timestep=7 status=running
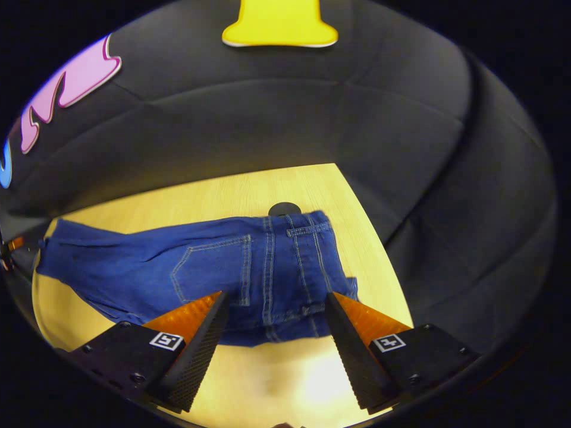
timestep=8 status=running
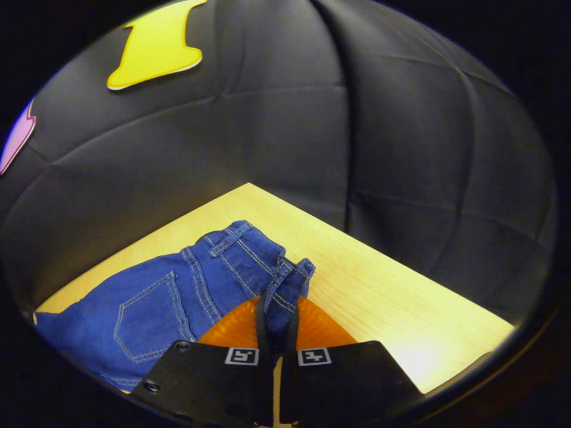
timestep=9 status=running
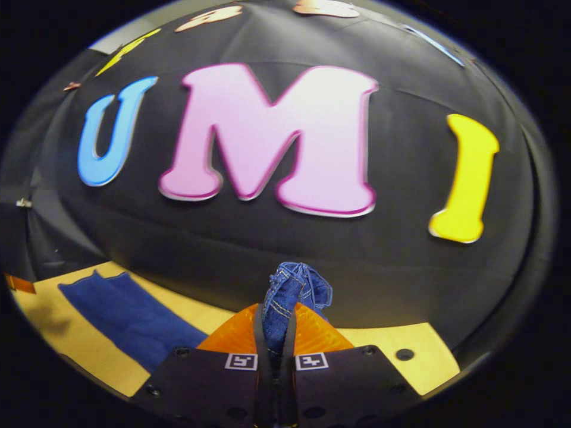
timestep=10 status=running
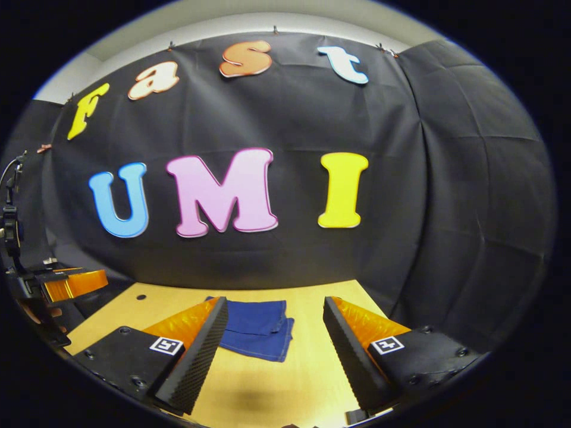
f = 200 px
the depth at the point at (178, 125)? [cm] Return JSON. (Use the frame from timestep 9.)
{"estimate_cm": 30.8}
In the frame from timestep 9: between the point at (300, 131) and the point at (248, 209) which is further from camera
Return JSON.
{"estimate": "point at (248, 209)"}
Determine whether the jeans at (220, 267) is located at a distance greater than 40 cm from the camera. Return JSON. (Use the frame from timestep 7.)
{"estimate": false}
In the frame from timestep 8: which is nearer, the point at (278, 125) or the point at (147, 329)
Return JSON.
{"estimate": "point at (147, 329)"}
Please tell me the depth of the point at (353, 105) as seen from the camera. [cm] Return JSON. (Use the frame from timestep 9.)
{"estimate_cm": 25.9}
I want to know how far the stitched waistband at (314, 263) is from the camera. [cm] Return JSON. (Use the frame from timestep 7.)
{"estimate_cm": 22.1}
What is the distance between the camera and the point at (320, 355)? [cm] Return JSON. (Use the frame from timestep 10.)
{"estimate_cm": 38.1}
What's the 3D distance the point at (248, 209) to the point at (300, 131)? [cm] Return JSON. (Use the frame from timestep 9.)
{"estimate_cm": 17.6}
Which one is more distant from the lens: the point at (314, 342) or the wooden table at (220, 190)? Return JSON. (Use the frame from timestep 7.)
{"estimate": "wooden table at (220, 190)"}
